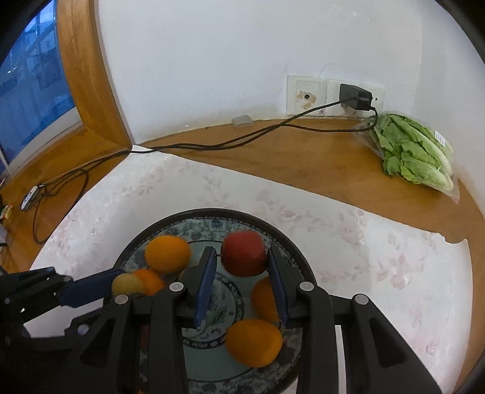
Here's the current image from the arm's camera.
Prompt: To grasp the red apple, what opening width is needed? Give it in centimeters.
Response: 2.9

Prompt: I'd like the distance from the camera to the small yellow-green fruit. Give it in centimeters.
Response: 9.6

Prompt: How far is the wooden counter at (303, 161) away from the red apple at (244, 253)? Give it in centimeters.
Response: 19.2

Prompt: How far are the dark-rimmed plate at (212, 212) and the charger at (355, 97) from each other? Give it in centimeters.
Response: 31.5

